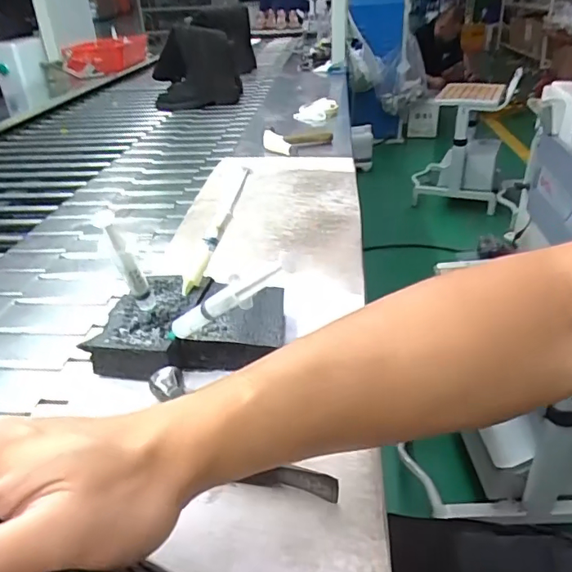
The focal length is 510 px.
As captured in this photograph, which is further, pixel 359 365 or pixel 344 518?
pixel 344 518

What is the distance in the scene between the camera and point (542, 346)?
283 mm

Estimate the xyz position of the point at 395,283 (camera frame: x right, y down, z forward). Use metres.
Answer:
(0.479, -0.013, 2.256)

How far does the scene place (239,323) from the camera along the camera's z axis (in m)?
0.454

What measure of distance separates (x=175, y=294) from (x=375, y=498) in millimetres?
274

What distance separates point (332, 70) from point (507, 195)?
1176 millimetres

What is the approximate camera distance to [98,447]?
0.221 m

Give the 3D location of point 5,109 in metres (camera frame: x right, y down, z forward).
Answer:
(-1.106, -0.697, 2.024)

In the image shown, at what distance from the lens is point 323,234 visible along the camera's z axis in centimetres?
67.4

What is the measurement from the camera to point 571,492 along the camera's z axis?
3.362ft

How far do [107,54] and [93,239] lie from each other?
75.09 inches

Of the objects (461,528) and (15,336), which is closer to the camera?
(461,528)

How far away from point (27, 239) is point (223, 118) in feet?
2.577

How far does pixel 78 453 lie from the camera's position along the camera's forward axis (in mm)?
214

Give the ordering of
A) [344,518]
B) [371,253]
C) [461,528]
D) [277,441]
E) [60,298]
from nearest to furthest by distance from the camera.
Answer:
[277,441] → [344,518] → [461,528] → [60,298] → [371,253]

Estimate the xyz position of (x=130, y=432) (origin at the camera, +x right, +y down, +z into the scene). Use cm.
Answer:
(-7.3, 6.9, 24.0)

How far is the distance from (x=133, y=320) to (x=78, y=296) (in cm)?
25.5

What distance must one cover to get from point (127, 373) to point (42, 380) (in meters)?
0.156

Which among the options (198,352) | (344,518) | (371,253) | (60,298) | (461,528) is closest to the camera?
(344,518)

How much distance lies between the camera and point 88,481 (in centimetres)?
20.8

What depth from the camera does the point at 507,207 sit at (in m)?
2.454

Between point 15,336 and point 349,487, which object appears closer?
point 349,487

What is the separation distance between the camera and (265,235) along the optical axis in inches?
26.32
